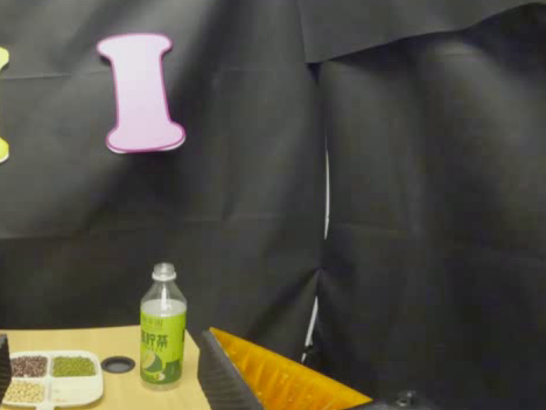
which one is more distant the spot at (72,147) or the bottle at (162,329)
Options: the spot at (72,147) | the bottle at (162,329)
the spot at (72,147)
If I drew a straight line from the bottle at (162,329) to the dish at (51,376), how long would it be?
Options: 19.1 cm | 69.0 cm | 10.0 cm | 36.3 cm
19.1 cm
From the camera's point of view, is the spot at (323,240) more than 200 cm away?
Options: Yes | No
No
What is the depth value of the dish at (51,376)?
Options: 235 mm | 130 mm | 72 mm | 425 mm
425 mm
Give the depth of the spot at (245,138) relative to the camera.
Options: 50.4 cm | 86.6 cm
86.6 cm
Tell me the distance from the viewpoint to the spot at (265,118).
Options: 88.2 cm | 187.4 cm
88.2 cm
